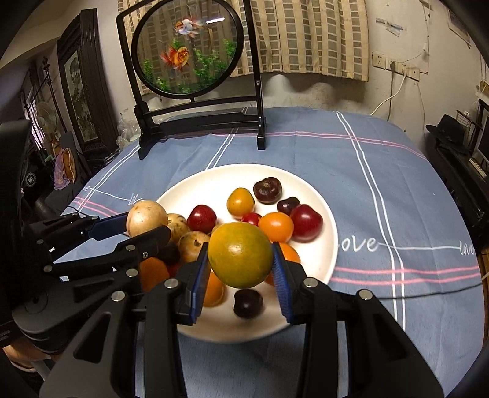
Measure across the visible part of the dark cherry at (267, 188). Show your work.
Actual size ≈ 3.9 cm
Edges: (263, 179), (273, 203)
Apparent size = √((273 − 263)² + (203 − 179)²) = 26 px
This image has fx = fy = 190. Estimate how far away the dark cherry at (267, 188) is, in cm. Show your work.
Depth = focal length × actual size / apparent size = 190 × 3.9 / 26 = 28.5 cm
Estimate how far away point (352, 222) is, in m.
0.226
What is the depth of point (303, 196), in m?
0.250
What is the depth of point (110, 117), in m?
1.163
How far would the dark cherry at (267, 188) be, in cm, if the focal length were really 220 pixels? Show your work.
Depth = focal length × actual size / apparent size = 220 × 3.9 / 26 = 33.0 cm
